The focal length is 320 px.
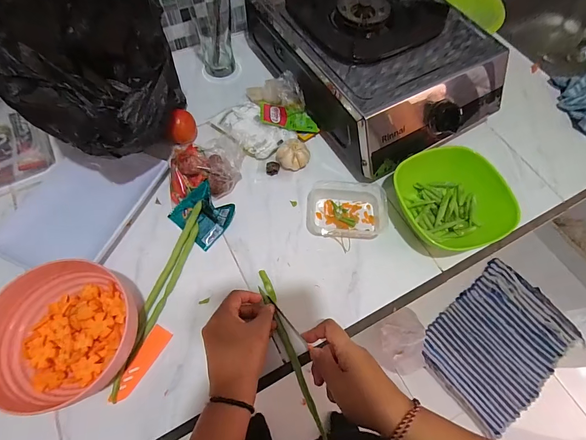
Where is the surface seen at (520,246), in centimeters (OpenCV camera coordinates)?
(101.5, 11.8, 143.3)

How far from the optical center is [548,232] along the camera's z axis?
132.2cm

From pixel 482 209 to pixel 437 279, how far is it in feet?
0.402

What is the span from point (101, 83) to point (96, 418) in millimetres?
469

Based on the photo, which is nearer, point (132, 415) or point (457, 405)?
point (132, 415)

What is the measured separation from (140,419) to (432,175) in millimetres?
511

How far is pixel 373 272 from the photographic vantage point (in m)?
0.440

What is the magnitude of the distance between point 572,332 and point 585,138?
101.7 centimetres

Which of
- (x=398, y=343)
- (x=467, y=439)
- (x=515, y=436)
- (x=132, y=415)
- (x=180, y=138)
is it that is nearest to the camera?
(x=467, y=439)

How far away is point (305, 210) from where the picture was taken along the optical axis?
481mm

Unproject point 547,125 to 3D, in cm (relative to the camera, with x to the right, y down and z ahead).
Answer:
(43.4, -16.2, 54.8)

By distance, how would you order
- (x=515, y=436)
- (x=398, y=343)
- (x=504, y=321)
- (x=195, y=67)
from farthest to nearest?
(x=504, y=321) → (x=515, y=436) → (x=398, y=343) → (x=195, y=67)

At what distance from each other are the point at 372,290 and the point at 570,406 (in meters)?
1.188

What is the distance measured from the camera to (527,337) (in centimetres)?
117.9

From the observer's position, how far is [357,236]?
459 mm

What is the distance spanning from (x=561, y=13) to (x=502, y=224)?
2.852 feet

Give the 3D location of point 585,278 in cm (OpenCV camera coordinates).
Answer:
(114.4, 23.0, 125.8)

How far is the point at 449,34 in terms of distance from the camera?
49.1 cm

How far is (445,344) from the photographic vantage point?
1.169 m

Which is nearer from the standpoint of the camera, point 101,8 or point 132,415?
point 132,415

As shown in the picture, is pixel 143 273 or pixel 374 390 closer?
pixel 374 390

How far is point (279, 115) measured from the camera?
0.529m

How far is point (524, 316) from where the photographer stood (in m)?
1.215
